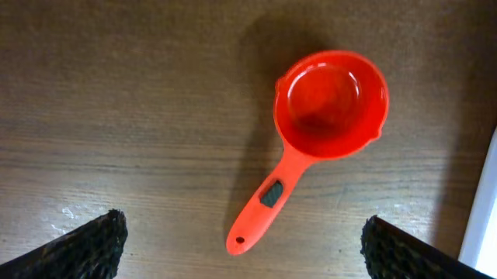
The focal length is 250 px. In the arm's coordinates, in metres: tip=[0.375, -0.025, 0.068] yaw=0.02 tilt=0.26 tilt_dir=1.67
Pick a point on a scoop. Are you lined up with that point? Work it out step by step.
Scoop: pixel (331, 90)
Where the gripper would land: (250, 168)
Error right in the picture ≈ 0.048 m
Error up in the picture ≈ 0.052 m
Picture right, in the arm's axes = (cos(yaw), sin(yaw)) = (cos(0.02), sin(0.02)) = (1.000, 0.020)
Picture up, in the arm's axes = (-sin(yaw), cos(yaw)) = (-0.020, 1.000)
Move = error right * picture right + error up * picture up = 0.048 * (1.000, 0.020) + 0.052 * (-0.020, 1.000) = (0.047, 0.053) m
Target = tip + move = (0.375, -0.025) + (0.047, 0.053) = (0.422, 0.028) m
Distance to move = sqrt(0.047^2 + 0.053^2) = 0.071 m
Lined up (within 0.02 m)? 0.071 >= 0.02, so no
